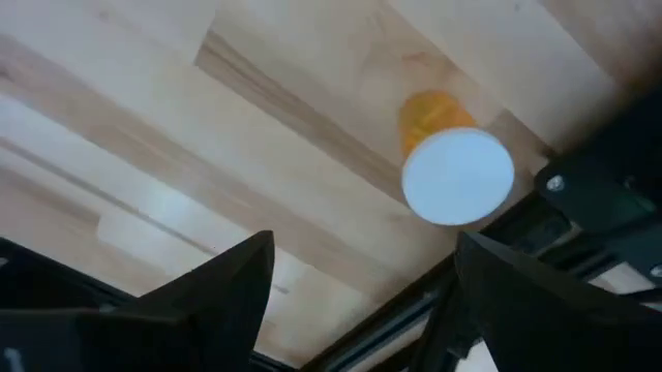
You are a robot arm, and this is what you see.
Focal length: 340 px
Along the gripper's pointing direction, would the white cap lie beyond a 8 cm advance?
No.

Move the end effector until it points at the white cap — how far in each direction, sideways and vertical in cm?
Right by 4.2 cm, up by 1.2 cm.

